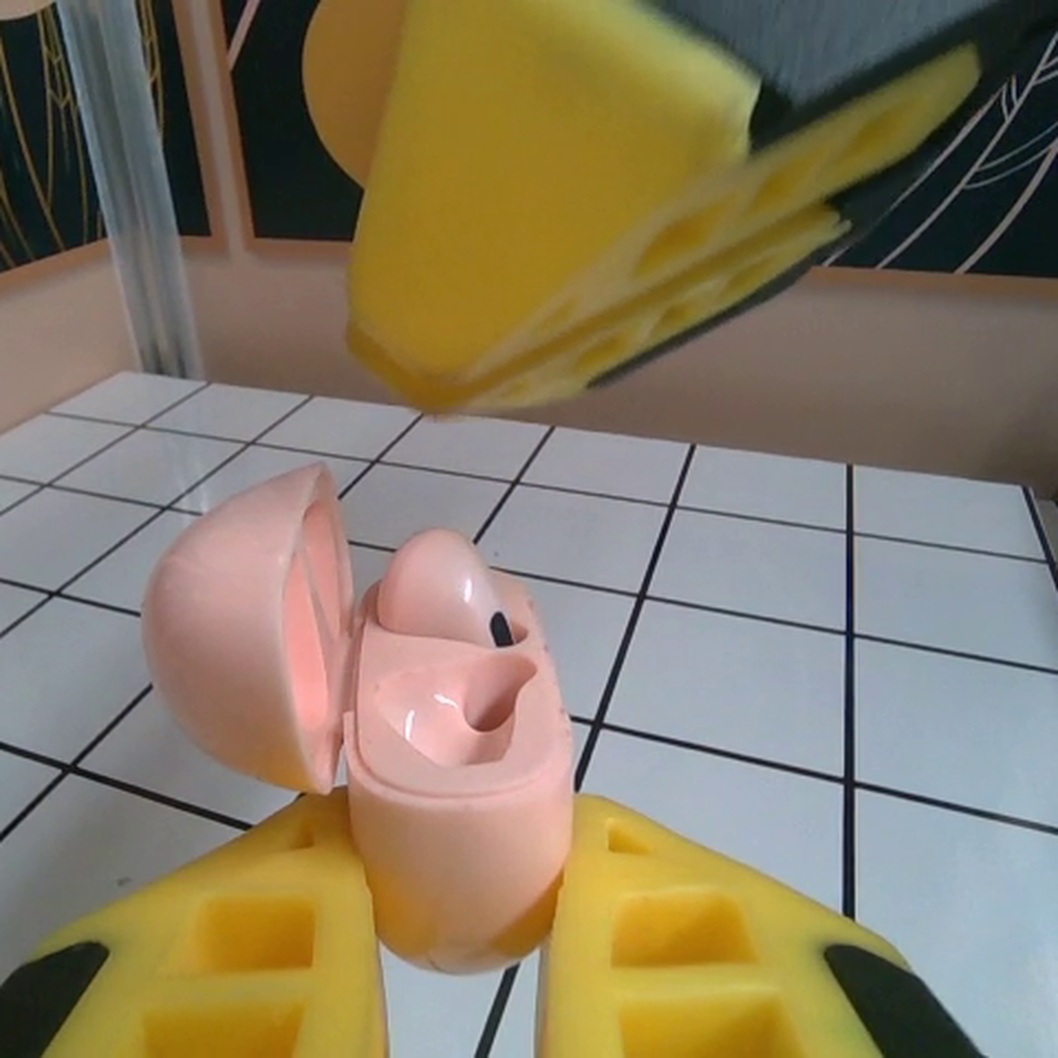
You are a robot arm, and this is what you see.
Question: With the gripper at the image centre, which of its sides is more likely to bump the pink charging case located at column 281, row 673, right or left?
Answer: left

Question: If the left and right halves of the photo were swapped, would the part of the pink charging case located at column 281, row 673 end up in the left half?
Answer: no

